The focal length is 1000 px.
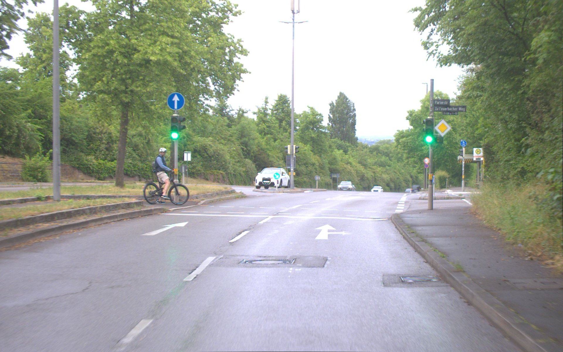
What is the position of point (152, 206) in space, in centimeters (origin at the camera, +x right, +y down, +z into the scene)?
(-362, 97, 2850)

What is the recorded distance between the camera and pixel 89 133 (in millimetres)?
74632

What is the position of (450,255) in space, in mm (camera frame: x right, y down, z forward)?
(2429, 1179, 14298)

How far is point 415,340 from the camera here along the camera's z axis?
27.7 feet

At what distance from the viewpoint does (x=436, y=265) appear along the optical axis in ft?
47.3

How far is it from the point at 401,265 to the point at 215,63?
28.3 metres

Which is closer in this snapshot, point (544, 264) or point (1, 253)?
point (544, 264)

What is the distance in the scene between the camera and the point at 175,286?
38.7 ft

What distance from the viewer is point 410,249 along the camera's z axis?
17.3 metres

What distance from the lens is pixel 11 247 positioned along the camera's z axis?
622 inches

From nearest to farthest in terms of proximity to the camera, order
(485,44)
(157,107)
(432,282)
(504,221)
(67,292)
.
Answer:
(67,292) → (432,282) → (504,221) → (485,44) → (157,107)

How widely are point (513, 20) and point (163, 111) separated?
797 inches

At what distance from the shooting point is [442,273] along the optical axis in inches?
530

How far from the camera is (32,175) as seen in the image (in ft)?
203

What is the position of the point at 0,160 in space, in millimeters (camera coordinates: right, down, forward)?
(-16376, -673, 58896)

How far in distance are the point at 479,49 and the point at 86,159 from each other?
51.6m

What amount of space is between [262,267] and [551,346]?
7.14 m

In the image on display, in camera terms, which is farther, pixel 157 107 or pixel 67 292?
pixel 157 107

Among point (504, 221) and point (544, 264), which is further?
point (504, 221)

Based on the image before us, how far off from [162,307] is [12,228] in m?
7.95

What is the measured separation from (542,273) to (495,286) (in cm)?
140

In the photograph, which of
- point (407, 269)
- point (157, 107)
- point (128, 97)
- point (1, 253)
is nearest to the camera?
point (407, 269)

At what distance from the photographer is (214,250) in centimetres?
1715
